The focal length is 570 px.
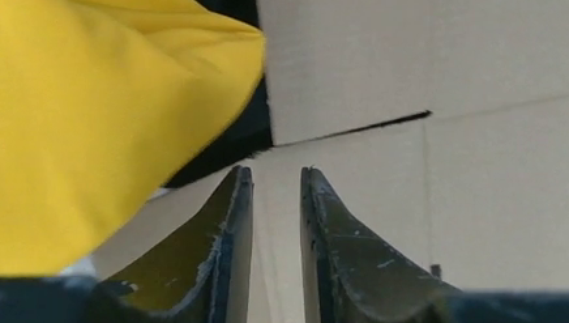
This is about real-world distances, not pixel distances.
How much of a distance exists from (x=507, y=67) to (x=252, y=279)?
122mm

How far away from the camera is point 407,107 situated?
7.85 inches

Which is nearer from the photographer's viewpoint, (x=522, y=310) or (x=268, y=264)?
(x=522, y=310)

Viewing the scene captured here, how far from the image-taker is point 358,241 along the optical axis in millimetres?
98

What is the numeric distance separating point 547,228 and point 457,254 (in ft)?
0.132

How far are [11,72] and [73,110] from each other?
0.049ft

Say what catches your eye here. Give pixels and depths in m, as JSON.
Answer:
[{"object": "cardboard", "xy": [561, 123], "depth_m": 0.217}]

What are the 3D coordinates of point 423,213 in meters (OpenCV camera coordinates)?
(0.053, 0.019, 0.218)

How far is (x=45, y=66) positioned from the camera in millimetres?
118

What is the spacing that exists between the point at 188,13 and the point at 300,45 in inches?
1.79

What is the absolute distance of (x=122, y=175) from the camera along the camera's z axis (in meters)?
0.134

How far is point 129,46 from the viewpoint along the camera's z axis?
0.123m

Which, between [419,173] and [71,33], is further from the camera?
[419,173]

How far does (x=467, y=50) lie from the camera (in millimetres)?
198

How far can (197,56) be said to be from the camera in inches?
5.54

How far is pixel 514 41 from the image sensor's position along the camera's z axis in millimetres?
201

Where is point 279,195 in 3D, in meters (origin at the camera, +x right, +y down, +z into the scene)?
(-0.002, 0.012, 0.202)

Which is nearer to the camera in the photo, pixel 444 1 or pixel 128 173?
pixel 128 173
